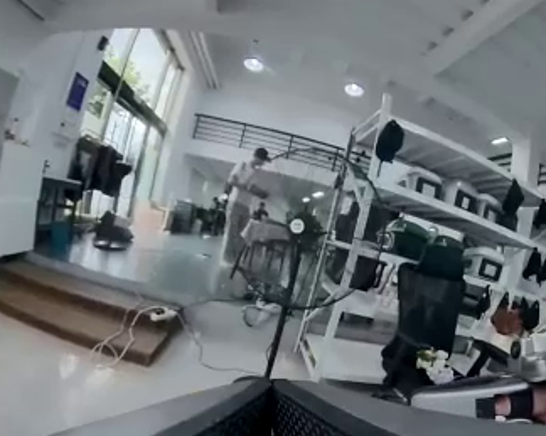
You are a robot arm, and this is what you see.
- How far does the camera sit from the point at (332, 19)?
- About 2.00 m
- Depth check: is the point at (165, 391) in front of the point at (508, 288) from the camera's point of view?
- Yep
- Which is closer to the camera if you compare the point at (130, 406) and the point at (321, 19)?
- The point at (130, 406)
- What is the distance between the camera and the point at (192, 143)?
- About 7.49 m
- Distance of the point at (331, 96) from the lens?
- About 7.12 m
